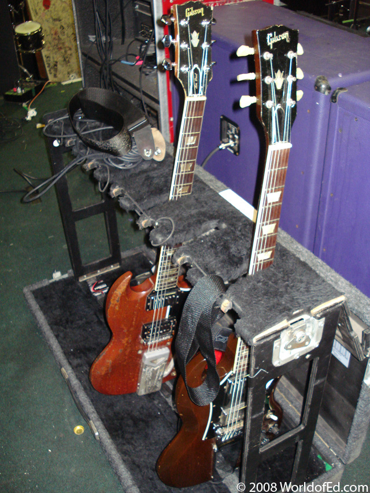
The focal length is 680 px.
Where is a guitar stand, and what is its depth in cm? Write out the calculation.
Position in the image: (277, 368)
Edges: (249, 489), (318, 307)
Span in pixels = sqrt((318 - 249)^2 + (489 - 307)^2) = 195 px
Physical span ≈ 35.9 cm
Distance = focal length * physical span / span in pixels = 680 * 35.9 / 195 = 125.2 cm
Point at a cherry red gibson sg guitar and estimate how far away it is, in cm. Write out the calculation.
Position in the image: (233, 365)
Edges: (198, 483), (288, 29)
Span in pixels = sqrt((288 - 198)^2 + (483 - 29)^2) = 463 px
Physical span ≈ 92.0 cm
Distance = focal length * physical span / span in pixels = 680 * 92.0 / 463 = 135.1 cm
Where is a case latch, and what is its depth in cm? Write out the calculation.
Position in the image: (298, 339)
Edges: (272, 362), (324, 318)
Span in pixels = sqrt((324 - 272)^2 + (362 - 318)^2) = 68 px
Physical span ≈ 12.0 cm
Distance = focal length * physical span / span in pixels = 680 * 12.0 / 68 = 120.0 cm
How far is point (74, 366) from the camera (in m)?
1.824
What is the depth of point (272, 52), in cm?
112.9
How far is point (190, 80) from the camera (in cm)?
136.6
